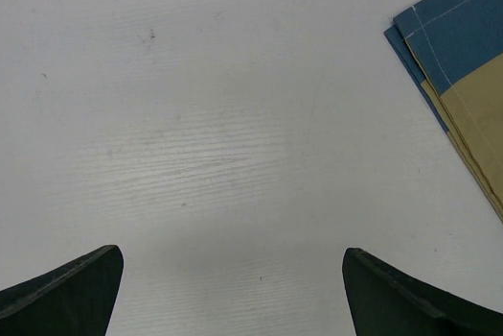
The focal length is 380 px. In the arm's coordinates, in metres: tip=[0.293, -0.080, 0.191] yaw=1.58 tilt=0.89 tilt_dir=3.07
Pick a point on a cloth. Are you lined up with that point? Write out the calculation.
Cloth: pixel (474, 44)
Spot straight below the gripper: (220, 232)
Gap right in the image ≈ 0.227 m
Gap up in the image ≈ 0.167 m
Image right, in the arm's axes = (cos(yaw), sin(yaw)) = (cos(1.58), sin(1.58)) = (-0.009, 1.000)
Image up, in the arm's axes = (-sin(yaw), cos(yaw)) = (-1.000, -0.009)
Move = gap right × image right + gap up × image up = 0.227 × (-0.009, 1.000) + 0.167 × (-1.000, -0.009) = (-0.169, 0.225) m
Target = tip + move = (0.293, -0.080) + (-0.169, 0.225) = (0.124, 0.145) m
Length of the move = √((-0.169)² + 0.225²) = 0.281 m
Lined up (within 0.02 m)? 0.281 ≥ 0.02, so no
